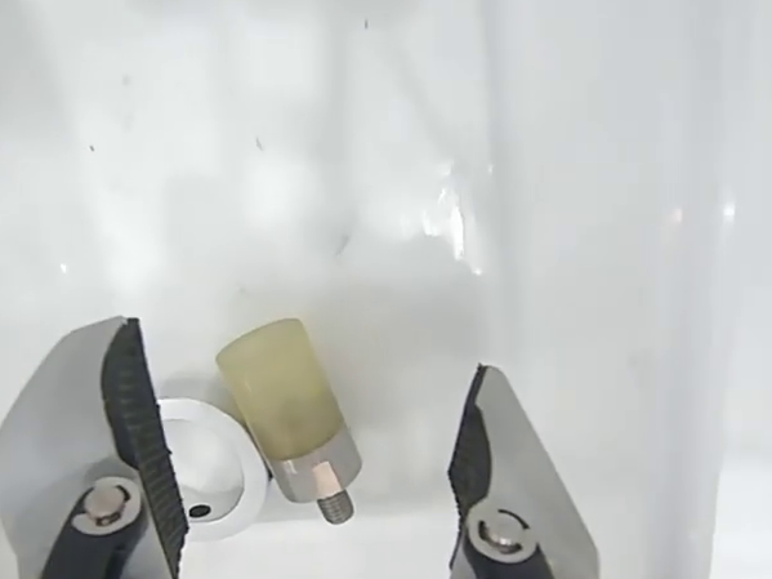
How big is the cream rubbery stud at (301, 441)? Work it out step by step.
Physical span ~ 6.3 cm
Endpoints: (252, 331), (338, 522)
Span in pixels = sqrt((338 - 252)**2 + (522 - 331)**2) = 209 px
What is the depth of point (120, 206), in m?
0.167
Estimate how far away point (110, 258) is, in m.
0.173
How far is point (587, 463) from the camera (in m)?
0.180
